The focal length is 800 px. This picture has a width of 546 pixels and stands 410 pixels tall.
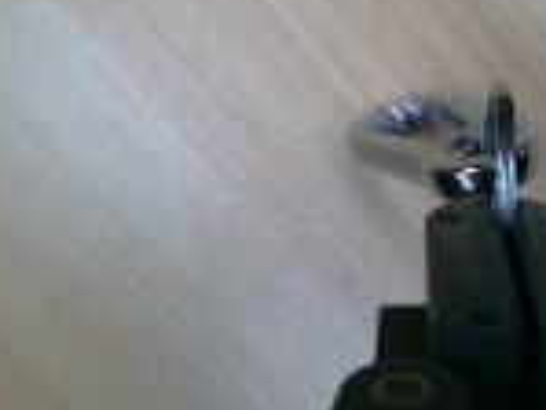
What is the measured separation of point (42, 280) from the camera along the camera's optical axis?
0.181 metres

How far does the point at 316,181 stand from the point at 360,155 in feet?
0.034

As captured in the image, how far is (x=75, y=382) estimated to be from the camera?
0.180 m

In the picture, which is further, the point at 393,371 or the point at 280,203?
the point at 280,203

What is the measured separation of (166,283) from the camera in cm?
17.3

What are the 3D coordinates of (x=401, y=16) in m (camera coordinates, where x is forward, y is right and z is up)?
(0.158, 0.026, 0.037)

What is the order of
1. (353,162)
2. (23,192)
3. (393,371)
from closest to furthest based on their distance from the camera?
(393,371)
(353,162)
(23,192)

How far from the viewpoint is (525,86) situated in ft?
0.494

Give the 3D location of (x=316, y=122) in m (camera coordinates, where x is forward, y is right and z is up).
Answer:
(0.163, 0.009, 0.017)

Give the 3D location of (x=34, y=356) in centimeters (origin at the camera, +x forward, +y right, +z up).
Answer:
(18.2, -4.9, -3.3)

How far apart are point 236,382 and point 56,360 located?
0.040m

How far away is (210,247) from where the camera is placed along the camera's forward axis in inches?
6.70

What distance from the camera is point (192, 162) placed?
17.1 cm

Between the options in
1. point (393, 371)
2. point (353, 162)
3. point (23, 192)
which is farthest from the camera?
point (23, 192)

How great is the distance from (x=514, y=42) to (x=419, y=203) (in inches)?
1.45

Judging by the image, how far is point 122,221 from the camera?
0.176m

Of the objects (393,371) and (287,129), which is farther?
(287,129)

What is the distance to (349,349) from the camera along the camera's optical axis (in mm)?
162

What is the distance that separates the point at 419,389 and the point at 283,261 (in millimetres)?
94

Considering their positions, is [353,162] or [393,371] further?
[353,162]

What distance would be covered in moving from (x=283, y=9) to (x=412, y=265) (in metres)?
0.058

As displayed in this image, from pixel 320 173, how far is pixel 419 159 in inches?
0.91

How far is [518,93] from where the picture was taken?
0.151m
